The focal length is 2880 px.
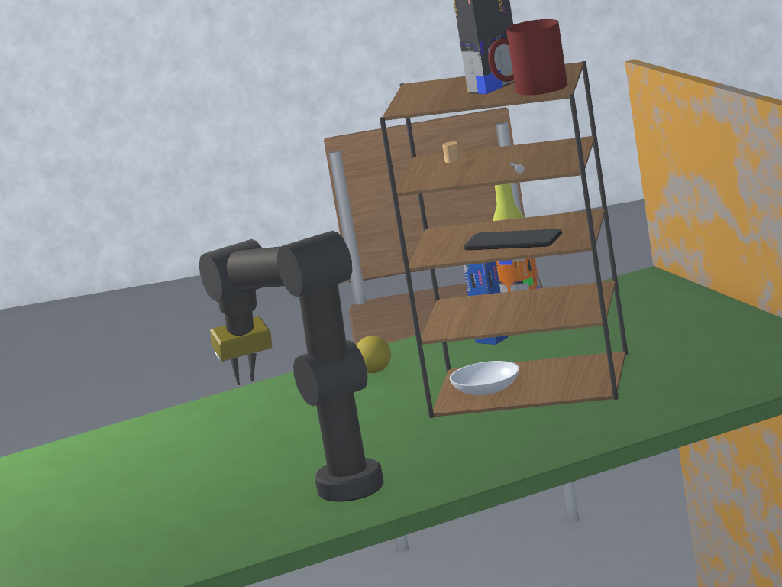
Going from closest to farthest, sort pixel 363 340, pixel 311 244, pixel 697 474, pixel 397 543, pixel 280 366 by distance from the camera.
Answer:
pixel 311 244 < pixel 363 340 < pixel 697 474 < pixel 397 543 < pixel 280 366

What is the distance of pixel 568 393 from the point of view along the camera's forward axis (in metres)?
4.862

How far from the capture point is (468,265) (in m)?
5.167

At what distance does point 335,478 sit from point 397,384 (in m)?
0.524

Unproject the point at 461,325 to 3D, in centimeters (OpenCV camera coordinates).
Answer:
(12.0, 5.4, 488.4)

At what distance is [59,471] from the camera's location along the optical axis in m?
4.913

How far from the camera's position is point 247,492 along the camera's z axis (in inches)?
183.89

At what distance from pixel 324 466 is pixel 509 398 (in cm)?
41.4

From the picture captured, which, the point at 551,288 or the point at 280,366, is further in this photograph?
the point at 280,366

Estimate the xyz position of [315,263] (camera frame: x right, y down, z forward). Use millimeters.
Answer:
(-116, -47, 4442)

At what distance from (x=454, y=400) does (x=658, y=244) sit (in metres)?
0.730

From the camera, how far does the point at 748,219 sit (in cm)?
510.6

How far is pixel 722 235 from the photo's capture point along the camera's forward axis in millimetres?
5216

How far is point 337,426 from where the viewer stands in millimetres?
4543

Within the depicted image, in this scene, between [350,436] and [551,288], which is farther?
[551,288]

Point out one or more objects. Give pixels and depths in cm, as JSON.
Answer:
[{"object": "mug", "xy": [533, 57], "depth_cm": 468.0}, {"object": "cylinder", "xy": [450, 152], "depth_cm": 488.7}]

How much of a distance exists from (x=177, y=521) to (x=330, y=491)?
25.2 centimetres

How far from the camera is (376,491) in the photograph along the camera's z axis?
4.576 meters
